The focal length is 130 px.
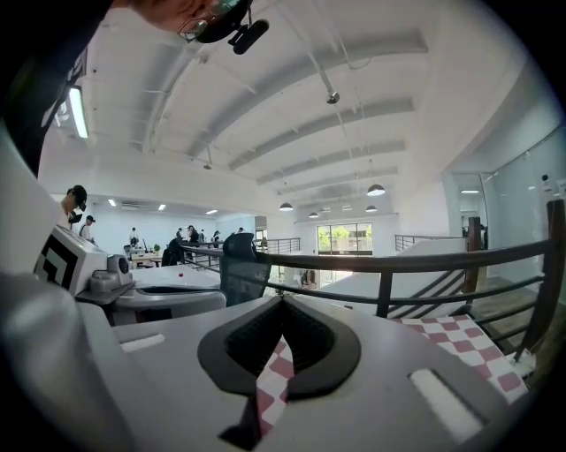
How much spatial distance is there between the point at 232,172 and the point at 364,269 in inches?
189.73

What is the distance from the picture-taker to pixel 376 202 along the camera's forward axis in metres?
4.804

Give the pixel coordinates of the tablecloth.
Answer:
(481, 348)

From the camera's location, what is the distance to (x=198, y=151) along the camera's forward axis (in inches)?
116.26

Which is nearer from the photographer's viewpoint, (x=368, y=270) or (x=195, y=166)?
(x=368, y=270)

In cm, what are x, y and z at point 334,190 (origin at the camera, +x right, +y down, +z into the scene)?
(229.8, -171.8, 552.9)

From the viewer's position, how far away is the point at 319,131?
2.665m

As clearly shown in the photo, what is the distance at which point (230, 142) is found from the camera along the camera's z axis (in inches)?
121.84

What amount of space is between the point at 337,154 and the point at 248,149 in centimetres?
273.9

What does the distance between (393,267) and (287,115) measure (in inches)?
130.68

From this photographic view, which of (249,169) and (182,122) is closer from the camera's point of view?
(182,122)

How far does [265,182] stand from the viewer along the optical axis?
17.305 feet

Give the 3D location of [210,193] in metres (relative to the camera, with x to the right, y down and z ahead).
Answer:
(-2.378, -1.170, 4.010)

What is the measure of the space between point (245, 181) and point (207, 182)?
4.810 feet

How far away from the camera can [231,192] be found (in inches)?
178.47

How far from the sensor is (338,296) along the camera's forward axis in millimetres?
684

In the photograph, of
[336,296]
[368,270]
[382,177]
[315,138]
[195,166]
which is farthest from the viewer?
[382,177]

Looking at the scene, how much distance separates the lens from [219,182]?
422.2 cm
